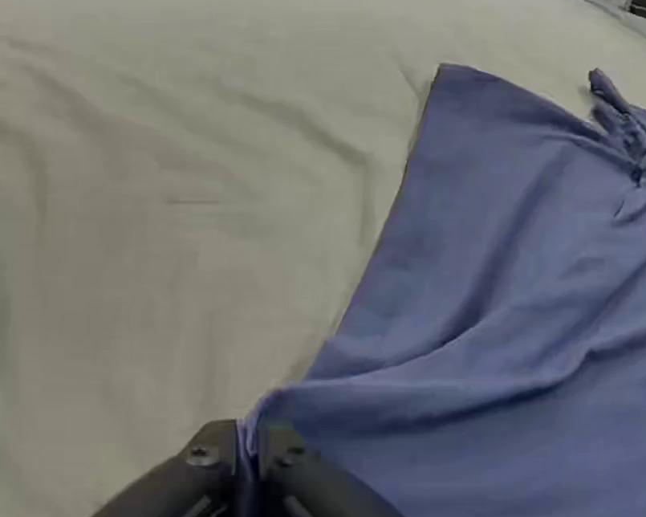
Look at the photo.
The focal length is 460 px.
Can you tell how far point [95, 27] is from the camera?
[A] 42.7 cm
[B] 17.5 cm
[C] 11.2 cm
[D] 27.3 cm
A
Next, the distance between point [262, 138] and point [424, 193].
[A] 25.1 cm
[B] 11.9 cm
B
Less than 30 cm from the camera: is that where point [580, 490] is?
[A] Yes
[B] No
A
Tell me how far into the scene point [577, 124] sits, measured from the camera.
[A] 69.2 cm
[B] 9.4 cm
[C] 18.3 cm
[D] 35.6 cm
D
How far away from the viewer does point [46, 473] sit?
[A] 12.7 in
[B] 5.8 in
B
